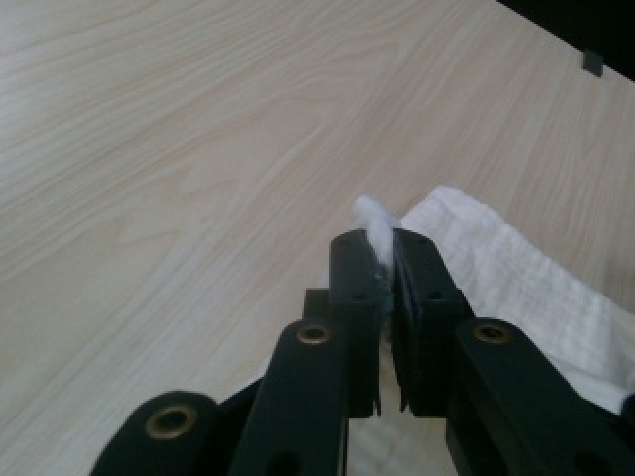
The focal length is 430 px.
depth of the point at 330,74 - 0.287 metres
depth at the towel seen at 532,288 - 0.228 metres
